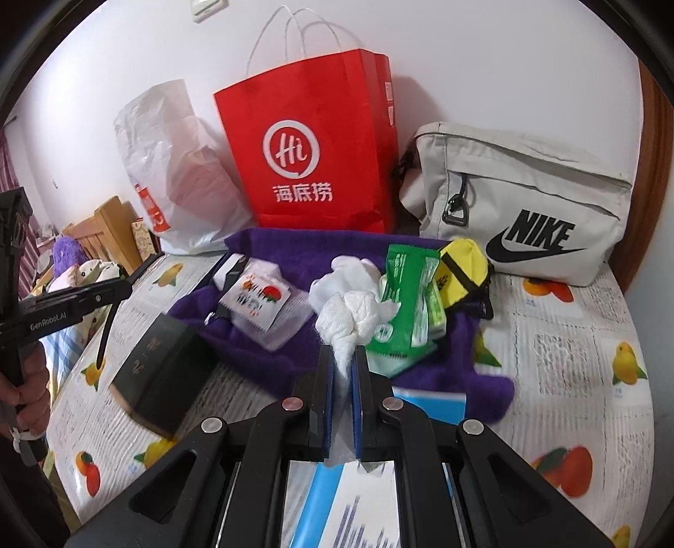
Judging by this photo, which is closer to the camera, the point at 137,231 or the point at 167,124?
the point at 167,124

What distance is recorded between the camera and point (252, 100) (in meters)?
0.263

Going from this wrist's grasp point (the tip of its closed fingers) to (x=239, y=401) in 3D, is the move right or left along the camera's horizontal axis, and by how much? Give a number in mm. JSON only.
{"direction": "left", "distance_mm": 105}

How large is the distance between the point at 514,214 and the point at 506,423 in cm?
22.1

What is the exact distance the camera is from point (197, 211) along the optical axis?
36.6cm

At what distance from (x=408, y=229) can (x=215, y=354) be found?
0.330m

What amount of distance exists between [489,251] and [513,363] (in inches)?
5.51

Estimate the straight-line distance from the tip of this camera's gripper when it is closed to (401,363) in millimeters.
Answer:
87

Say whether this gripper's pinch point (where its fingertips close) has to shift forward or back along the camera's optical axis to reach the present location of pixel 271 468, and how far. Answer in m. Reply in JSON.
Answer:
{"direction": "back", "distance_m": 0.081}

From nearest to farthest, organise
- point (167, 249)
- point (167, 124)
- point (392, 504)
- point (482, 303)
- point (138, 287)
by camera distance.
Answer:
point (392, 504) → point (482, 303) → point (167, 124) → point (138, 287) → point (167, 249)

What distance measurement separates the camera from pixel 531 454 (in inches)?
5.65

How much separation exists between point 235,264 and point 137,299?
27.0 cm

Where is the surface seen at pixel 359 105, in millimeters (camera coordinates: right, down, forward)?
(19, -202, 238)

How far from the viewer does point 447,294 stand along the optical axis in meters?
0.243

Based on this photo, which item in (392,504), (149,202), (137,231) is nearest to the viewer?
(392,504)

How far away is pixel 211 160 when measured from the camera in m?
0.382

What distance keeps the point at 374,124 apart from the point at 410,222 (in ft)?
0.606

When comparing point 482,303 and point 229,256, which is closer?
point 482,303

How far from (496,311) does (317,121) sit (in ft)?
1.012

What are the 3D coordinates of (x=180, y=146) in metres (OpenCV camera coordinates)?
(-0.251, -0.217, 0.300)

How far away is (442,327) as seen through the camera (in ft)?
0.677

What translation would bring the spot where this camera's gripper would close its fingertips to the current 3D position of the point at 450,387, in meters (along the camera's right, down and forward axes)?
(0.086, 0.044, 0.055)

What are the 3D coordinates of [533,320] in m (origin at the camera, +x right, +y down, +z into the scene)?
(0.225, 0.039, 0.242)

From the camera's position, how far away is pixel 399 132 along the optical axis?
0.351 metres

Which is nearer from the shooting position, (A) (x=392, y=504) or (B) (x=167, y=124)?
(A) (x=392, y=504)

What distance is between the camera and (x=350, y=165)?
0.967 feet

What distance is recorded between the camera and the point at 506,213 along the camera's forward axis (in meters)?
0.246
